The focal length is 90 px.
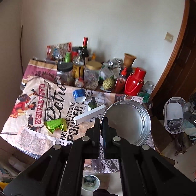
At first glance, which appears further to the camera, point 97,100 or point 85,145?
point 97,100

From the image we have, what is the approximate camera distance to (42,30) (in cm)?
55.0

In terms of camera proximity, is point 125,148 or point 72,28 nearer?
point 125,148

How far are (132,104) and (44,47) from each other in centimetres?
90.9

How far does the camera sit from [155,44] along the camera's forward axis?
1.944ft

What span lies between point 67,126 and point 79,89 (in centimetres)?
18.9

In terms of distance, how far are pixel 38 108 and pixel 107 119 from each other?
0.436m

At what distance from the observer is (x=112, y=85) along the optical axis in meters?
0.567

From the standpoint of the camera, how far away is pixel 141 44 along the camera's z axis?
2.058 feet

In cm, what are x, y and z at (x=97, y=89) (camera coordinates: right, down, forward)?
(-0.6, -5.6, 59.6)

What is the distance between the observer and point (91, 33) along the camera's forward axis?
60.5 cm

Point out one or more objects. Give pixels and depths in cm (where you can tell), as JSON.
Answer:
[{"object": "desk", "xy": [26, 135]}, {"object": "cup", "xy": [90, 183]}, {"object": "tin lid", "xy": [128, 120], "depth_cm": 13.0}]

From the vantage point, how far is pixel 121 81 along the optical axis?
56.0 centimetres

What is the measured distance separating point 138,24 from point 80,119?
0.786m

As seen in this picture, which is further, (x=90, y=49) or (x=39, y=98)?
(x=90, y=49)

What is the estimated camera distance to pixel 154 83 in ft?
2.897

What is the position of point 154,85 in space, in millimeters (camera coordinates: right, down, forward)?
(640, -137, 903)

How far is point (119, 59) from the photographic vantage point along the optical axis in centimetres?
73.5
